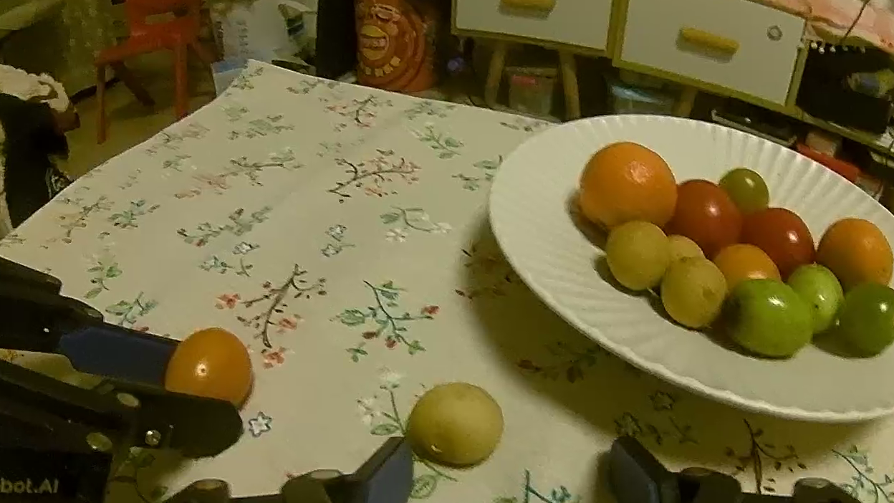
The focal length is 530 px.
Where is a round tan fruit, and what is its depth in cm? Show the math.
Position in the image: (455, 423)
Edge pixels: (412, 410), (501, 439)
Size in pixels = sqrt((501 - 412)**2 + (439 - 410)**2) = 94 px
Real size ~ 2.8 cm
Distance from the camera = focal length * real size / size in pixels = 530 * 2.8 / 94 = 15.8 cm
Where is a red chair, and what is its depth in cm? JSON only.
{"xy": [157, 21], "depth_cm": 115.6}
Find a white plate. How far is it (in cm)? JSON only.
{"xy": [551, 243], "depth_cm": 19.8}
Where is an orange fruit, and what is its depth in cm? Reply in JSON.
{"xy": [209, 366], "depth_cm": 15.3}
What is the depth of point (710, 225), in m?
0.211
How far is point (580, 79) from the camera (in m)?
1.125
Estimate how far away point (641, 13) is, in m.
0.913
